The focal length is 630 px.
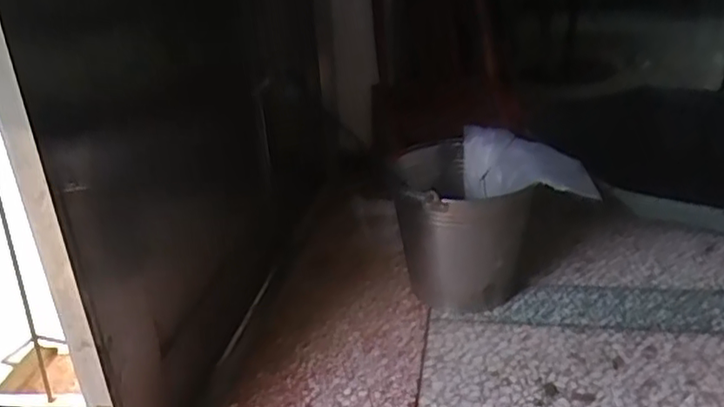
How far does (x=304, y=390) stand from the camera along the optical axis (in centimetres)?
114.4

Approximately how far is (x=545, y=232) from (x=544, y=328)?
217 mm

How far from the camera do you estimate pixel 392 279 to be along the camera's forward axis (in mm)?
1435

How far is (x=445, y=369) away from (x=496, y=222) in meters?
0.299

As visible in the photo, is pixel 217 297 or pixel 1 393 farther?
pixel 217 297

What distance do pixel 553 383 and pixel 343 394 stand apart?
37.4cm

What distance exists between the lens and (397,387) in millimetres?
1144

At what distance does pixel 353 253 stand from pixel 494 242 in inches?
15.92

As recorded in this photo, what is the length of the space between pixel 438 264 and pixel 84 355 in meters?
0.670

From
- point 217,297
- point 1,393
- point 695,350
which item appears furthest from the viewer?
point 217,297

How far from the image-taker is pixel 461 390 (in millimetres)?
1126

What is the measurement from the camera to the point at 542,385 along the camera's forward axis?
1.125 m

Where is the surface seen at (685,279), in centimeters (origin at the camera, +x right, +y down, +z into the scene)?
(71.7, 16.9, 140.6)

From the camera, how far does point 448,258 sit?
1.246 meters

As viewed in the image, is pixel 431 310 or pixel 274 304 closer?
pixel 431 310

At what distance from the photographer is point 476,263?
1.279 m

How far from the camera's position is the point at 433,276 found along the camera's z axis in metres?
1.285

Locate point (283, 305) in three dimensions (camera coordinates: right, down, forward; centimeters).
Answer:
(-18.5, 24.1, 149.2)

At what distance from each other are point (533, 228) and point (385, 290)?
0.349 m

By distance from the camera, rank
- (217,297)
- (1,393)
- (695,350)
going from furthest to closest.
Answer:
(217,297), (695,350), (1,393)

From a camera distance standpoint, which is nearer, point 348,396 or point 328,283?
point 348,396

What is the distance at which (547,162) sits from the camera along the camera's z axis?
1292 mm

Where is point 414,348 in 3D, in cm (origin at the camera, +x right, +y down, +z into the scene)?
(10.3, 28.4, 124.3)
